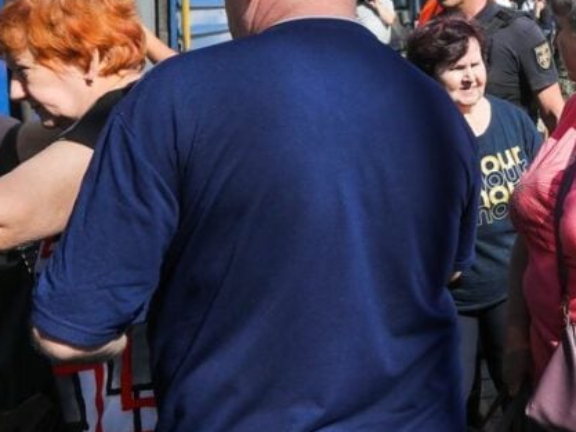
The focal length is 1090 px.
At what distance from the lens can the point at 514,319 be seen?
2.62 meters

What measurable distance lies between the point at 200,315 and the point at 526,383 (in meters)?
1.27

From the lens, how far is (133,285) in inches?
57.8

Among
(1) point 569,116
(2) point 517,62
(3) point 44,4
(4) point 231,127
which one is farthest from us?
(2) point 517,62

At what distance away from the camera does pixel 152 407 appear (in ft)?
6.76

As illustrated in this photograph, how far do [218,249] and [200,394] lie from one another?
20 cm

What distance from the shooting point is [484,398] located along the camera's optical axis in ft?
13.8

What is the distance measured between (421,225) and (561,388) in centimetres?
81

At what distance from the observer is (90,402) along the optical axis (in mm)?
2079

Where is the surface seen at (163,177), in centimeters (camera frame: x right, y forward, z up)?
(-16, 144, 5)

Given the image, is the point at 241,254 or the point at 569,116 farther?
the point at 569,116

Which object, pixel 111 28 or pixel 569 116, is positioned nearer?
pixel 111 28

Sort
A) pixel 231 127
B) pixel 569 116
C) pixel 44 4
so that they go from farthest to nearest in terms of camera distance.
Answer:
pixel 569 116, pixel 44 4, pixel 231 127

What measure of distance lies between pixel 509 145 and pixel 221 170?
2082 mm

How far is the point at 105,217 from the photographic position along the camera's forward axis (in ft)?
4.76

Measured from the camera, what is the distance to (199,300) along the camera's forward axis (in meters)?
1.51

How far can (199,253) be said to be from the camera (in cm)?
149

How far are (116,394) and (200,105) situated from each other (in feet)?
2.61

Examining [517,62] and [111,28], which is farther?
[517,62]

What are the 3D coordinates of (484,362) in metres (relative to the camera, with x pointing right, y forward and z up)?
(0.74, 4.09, -0.55)

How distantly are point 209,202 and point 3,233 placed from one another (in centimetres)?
53

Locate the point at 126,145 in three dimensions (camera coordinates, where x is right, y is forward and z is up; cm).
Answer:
(-21, 145, 9)

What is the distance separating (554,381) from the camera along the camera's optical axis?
7.38ft
